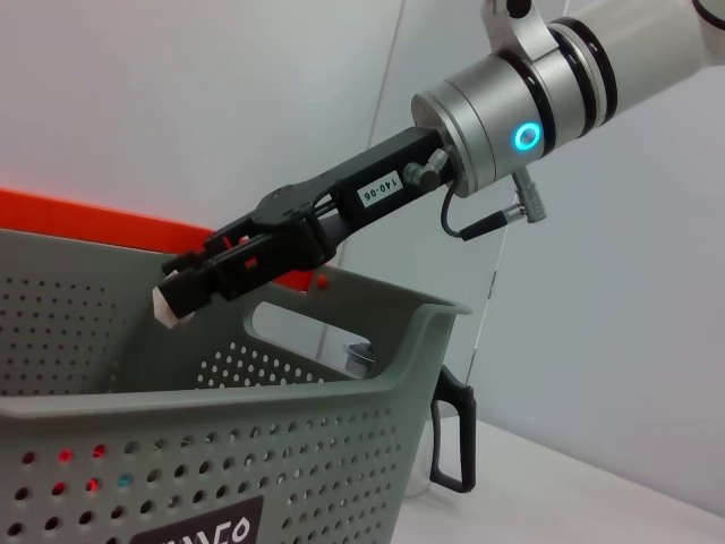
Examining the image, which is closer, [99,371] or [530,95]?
[530,95]

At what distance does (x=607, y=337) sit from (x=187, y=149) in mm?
621

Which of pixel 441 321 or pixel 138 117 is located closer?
pixel 441 321

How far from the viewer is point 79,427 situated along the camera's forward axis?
19.1cm

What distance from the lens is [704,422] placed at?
0.831 m

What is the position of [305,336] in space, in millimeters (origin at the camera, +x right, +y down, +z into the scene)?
(-48, 57, 661)

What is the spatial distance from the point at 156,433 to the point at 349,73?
1.546 ft

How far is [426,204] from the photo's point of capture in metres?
0.780

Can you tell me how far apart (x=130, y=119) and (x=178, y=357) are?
6.66 inches

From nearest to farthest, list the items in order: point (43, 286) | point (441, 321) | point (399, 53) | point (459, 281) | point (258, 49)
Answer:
1. point (441, 321)
2. point (43, 286)
3. point (258, 49)
4. point (399, 53)
5. point (459, 281)

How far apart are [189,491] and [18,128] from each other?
11.11 inches

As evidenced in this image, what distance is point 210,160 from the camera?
52.4 centimetres

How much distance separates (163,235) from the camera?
495 mm

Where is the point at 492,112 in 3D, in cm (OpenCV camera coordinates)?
(6.8, -8.2, 34.4)

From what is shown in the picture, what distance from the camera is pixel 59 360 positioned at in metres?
0.456

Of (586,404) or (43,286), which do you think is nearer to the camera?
(43,286)

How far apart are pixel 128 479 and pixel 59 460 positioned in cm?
2.6

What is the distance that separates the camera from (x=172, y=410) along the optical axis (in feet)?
0.687

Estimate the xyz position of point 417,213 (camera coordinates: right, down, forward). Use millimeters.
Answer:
(69, -71, 769)

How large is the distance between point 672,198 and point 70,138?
2.344 feet

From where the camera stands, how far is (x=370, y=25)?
2.056 feet

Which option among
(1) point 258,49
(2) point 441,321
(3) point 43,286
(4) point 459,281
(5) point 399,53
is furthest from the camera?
(4) point 459,281

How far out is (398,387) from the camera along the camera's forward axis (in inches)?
12.45
